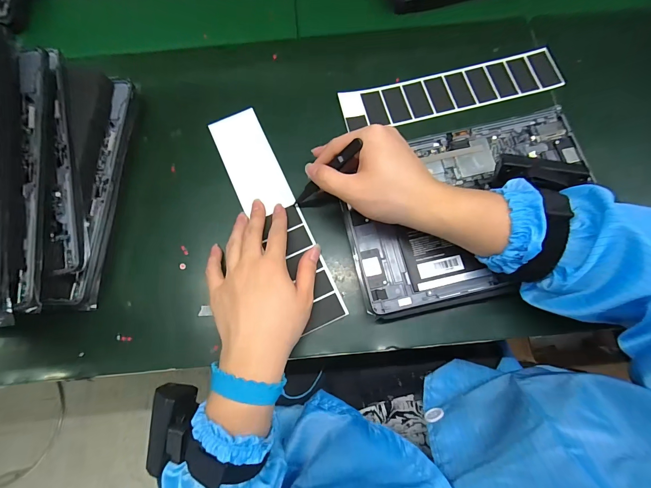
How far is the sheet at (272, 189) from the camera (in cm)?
35.5
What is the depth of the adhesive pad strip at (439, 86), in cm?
38.9
